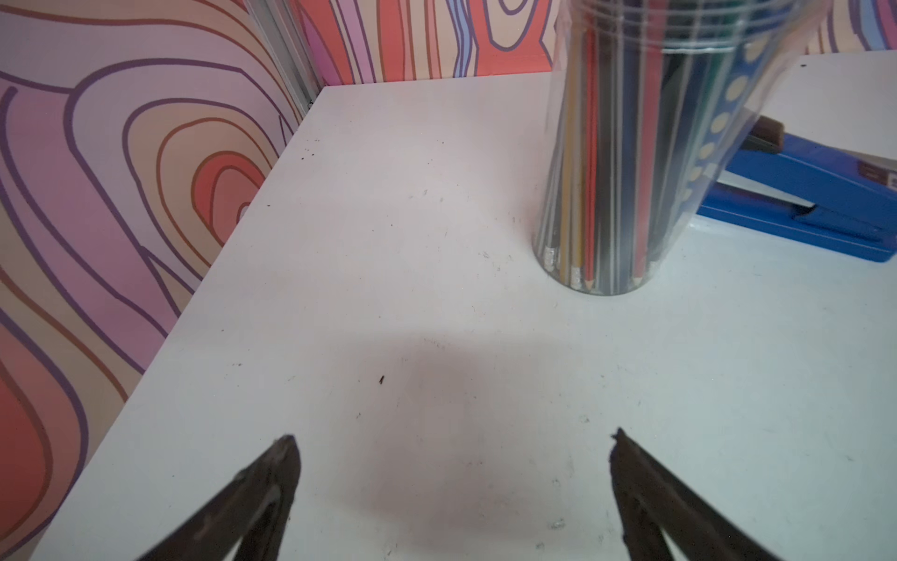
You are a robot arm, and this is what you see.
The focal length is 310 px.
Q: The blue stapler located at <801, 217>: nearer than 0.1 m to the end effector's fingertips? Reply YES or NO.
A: NO
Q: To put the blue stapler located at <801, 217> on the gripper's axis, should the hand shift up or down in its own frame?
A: up
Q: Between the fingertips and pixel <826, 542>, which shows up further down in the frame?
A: pixel <826, 542>
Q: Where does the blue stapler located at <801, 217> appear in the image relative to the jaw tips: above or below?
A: above
